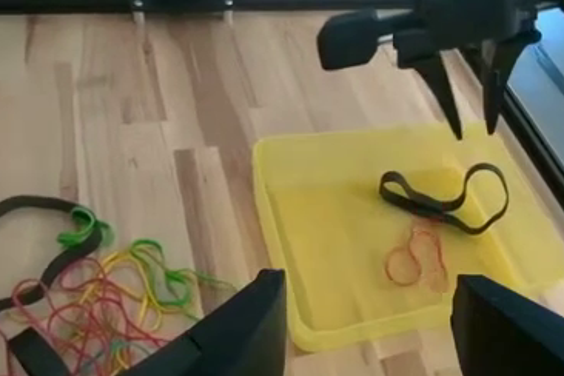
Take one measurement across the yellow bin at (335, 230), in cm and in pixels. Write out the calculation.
True size ~ 19.2 cm
Opposite edges: (390, 130), (433, 326)
Apparent size = sqrt((433 - 390)**2 + (326 - 130)**2) = 201 px
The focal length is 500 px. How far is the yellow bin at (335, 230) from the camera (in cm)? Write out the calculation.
Depth = focal length * true size / apparent size = 500 * 19.2 / 201 = 47.8 cm
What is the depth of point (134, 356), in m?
0.375
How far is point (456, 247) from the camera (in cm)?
49.9
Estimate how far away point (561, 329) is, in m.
0.075
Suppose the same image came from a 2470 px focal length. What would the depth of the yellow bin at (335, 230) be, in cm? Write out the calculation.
Depth = focal length * true size / apparent size = 2470 * 19.2 / 201 = 235.9 cm
